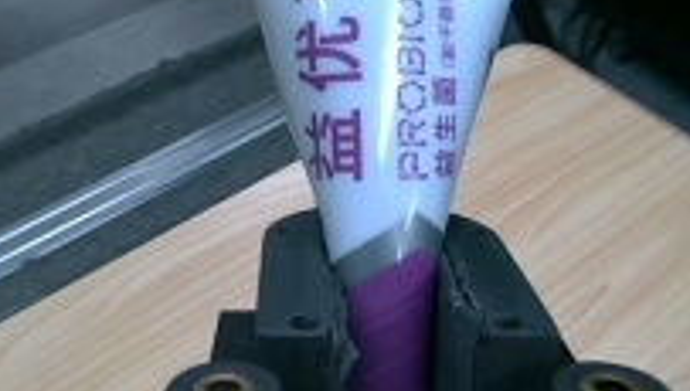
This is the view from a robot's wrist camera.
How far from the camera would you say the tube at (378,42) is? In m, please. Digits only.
0.089
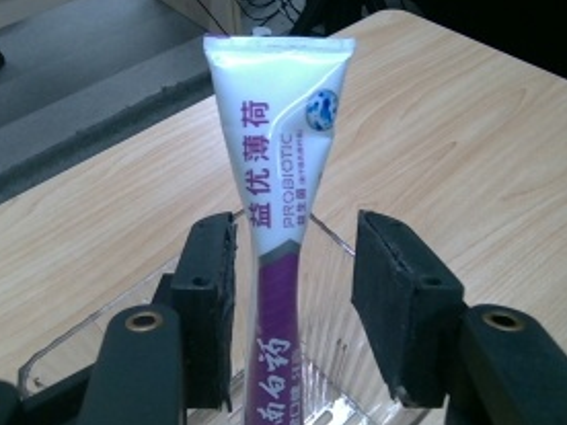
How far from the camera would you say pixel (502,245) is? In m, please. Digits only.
0.294
